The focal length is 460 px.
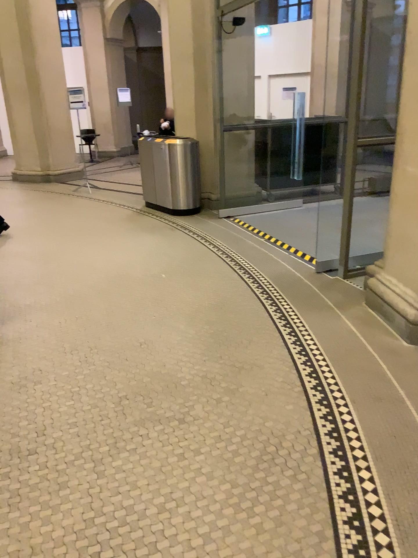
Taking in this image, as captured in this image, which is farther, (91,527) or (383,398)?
(383,398)

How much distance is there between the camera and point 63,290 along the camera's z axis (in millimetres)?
3975

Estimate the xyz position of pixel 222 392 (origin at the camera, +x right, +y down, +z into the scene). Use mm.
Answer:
(77, 657, 2545)

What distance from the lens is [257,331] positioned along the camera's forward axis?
3.18 m

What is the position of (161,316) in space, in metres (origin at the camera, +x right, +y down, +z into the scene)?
(-0.35, 0.32, 3.45)

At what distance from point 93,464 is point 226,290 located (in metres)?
2.06

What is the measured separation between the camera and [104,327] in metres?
3.31

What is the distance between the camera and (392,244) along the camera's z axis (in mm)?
3264

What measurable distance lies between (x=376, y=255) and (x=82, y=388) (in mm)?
2993

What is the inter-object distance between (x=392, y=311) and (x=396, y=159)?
1.02m

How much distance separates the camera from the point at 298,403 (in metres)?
2.41

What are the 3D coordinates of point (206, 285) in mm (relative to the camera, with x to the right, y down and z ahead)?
(-11, 109, 3980)

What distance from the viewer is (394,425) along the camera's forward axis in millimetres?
2229

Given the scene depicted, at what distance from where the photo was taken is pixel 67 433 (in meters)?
2.26

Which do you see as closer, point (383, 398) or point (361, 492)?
point (361, 492)

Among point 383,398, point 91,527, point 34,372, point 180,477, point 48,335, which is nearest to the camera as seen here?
point 91,527

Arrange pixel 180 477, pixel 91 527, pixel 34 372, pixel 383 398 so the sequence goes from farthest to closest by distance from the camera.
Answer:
pixel 34 372 > pixel 383 398 > pixel 180 477 > pixel 91 527

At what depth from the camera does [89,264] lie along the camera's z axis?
180 inches

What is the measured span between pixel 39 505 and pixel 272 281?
263 cm

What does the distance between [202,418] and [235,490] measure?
0.49 m

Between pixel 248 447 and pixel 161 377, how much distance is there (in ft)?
2.49

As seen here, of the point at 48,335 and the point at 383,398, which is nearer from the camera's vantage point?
the point at 383,398

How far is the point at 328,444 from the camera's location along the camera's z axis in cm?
211
